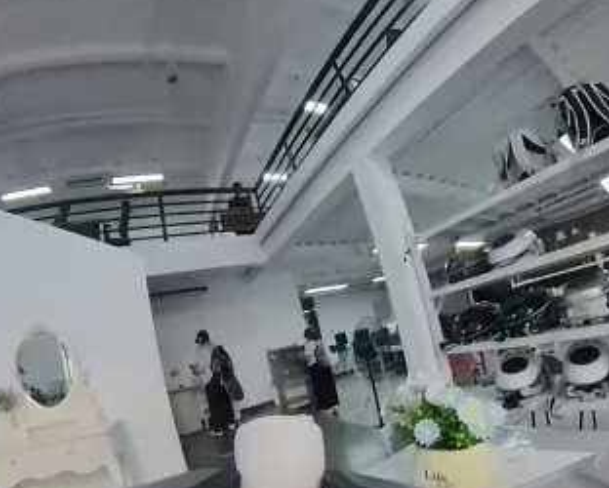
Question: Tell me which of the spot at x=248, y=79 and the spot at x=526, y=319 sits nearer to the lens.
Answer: The spot at x=526, y=319.

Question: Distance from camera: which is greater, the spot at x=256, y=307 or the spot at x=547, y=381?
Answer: The spot at x=256, y=307.

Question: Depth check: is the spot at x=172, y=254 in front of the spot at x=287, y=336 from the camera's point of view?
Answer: Yep.

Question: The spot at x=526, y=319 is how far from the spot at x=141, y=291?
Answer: 9.0ft.

